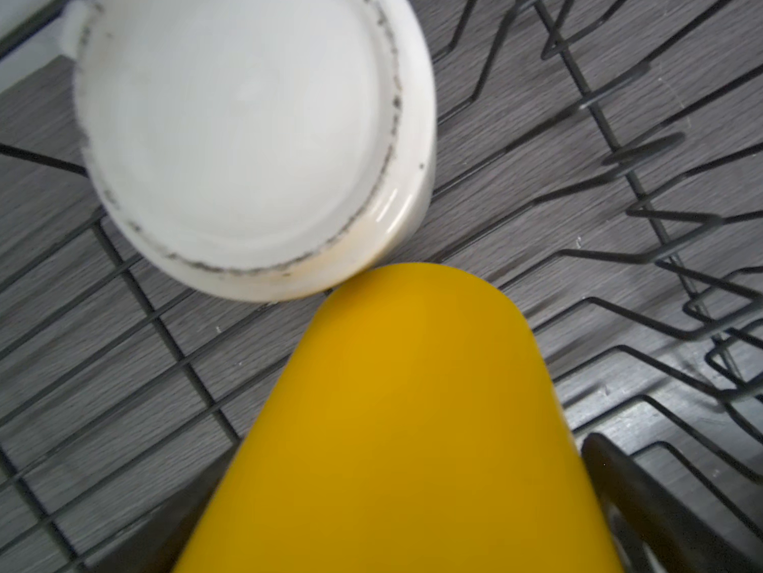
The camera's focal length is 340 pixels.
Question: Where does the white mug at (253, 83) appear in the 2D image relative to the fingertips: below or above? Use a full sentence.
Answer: In the 2D image, the white mug at (253, 83) is above the fingertips.

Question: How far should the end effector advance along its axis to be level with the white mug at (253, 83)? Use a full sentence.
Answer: Depth-wise, along the approach, the white mug at (253, 83) lies in front of the fingers by 0.4 inches.

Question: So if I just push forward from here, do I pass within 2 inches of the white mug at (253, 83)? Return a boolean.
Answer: False

